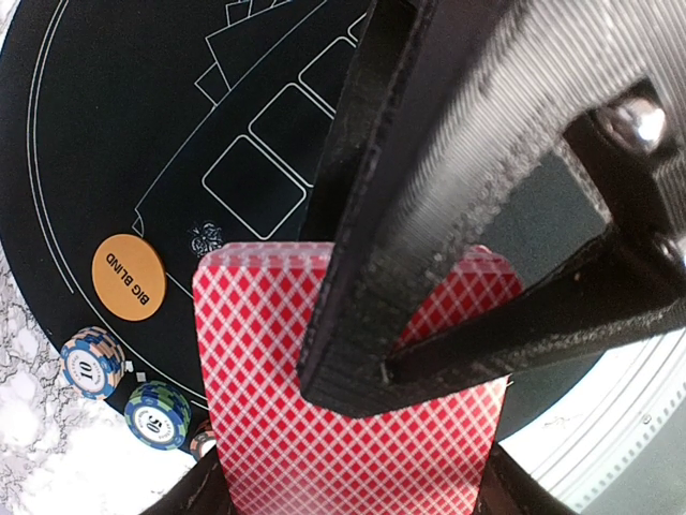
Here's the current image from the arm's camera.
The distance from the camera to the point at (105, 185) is 16 cm.
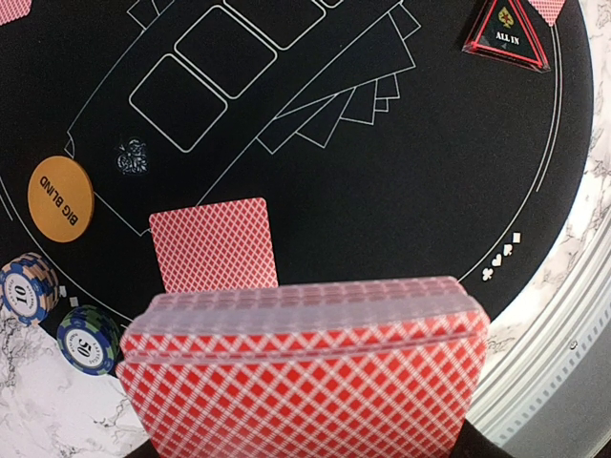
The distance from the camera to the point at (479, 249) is 19 cm.
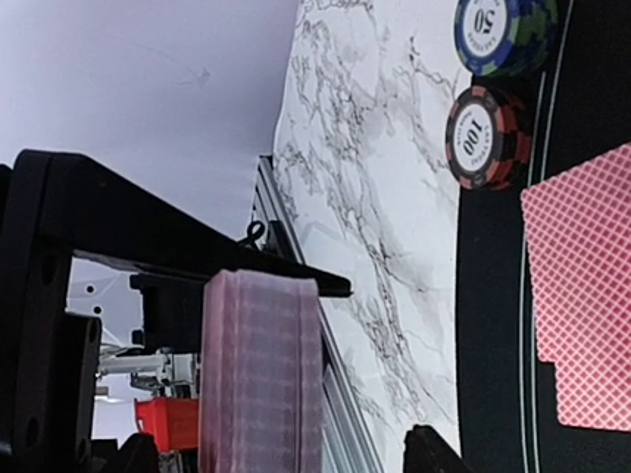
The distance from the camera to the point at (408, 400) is 27 cm.
